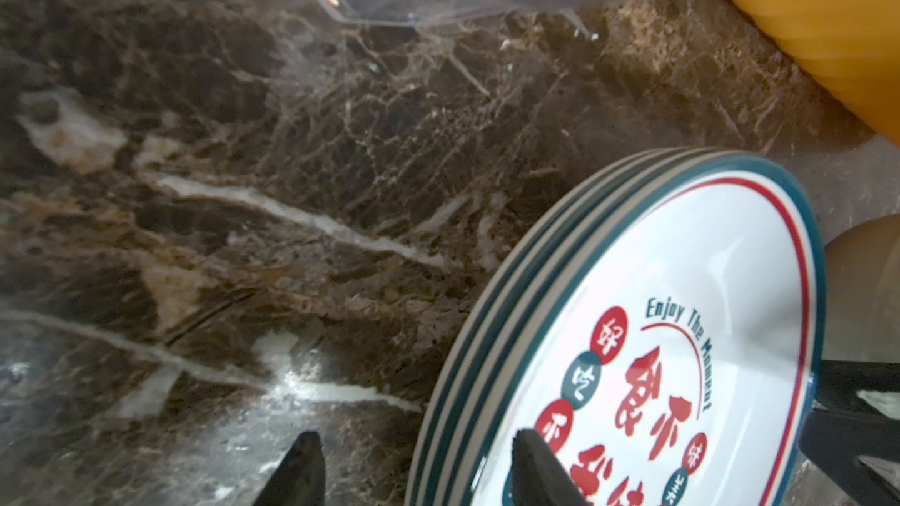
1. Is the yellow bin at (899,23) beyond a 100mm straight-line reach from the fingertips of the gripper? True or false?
True.
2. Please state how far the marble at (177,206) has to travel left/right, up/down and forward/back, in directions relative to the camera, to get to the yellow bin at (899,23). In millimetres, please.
223 to the right, 61 up and 53 forward
